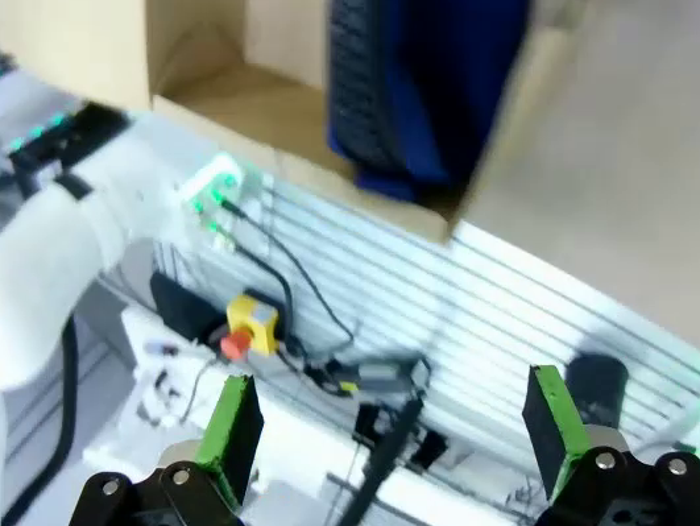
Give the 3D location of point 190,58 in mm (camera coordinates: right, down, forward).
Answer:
(-92, -117, 248)

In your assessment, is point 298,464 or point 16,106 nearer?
point 298,464

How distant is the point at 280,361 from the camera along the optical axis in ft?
2.622

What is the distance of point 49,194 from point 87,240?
0.225 ft

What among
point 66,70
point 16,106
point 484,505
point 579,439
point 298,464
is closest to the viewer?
point 579,439

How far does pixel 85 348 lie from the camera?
115.65 inches

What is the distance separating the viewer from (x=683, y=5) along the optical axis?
15.7 centimetres

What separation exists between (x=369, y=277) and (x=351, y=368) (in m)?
0.195

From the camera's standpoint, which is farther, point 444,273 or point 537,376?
point 444,273

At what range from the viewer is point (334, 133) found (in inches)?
7.55

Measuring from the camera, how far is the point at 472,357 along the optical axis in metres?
0.592

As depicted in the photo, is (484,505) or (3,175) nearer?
(484,505)

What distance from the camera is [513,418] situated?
625 millimetres

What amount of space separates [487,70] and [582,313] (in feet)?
1.190

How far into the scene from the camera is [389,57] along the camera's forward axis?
15.3 cm

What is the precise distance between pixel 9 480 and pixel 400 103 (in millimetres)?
3242

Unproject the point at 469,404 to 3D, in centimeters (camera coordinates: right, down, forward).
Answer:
(17.1, 20.2, 65.3)

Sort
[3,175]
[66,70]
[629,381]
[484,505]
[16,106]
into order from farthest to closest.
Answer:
[3,175] > [16,106] > [484,505] > [629,381] > [66,70]

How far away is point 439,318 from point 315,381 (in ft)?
0.942

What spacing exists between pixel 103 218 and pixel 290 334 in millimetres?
384

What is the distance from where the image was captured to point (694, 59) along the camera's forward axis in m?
0.169

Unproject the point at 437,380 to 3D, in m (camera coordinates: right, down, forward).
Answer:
(0.122, 0.166, 0.656)

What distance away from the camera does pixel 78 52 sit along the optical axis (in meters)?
0.237
